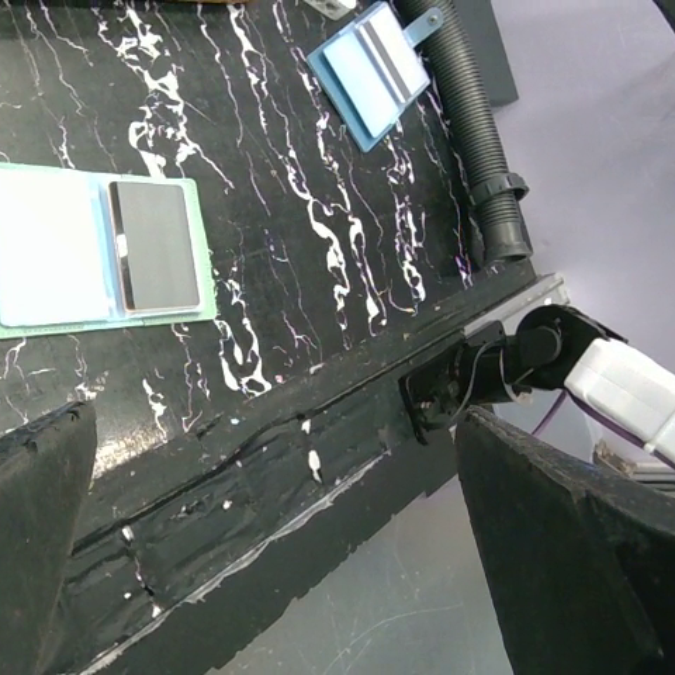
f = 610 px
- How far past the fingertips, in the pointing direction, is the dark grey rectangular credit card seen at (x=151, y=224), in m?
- 0.242 m
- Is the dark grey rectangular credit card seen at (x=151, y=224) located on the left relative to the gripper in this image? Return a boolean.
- true
